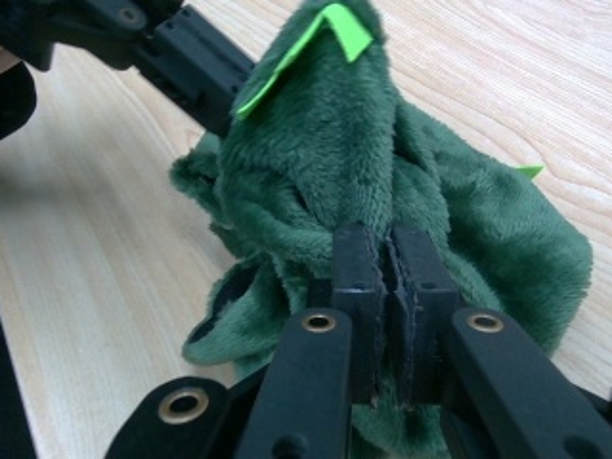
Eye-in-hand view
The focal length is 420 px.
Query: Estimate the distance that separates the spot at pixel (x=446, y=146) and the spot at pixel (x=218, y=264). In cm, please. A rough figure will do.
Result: 12 cm
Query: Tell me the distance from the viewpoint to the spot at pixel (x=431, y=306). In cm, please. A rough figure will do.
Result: 7 cm
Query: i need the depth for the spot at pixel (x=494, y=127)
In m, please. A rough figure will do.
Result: 0.22 m
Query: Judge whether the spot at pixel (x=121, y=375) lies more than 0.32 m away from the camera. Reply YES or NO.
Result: NO
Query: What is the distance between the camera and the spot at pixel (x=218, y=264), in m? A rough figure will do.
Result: 0.20 m
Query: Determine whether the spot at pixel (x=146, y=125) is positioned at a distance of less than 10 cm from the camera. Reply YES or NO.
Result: NO
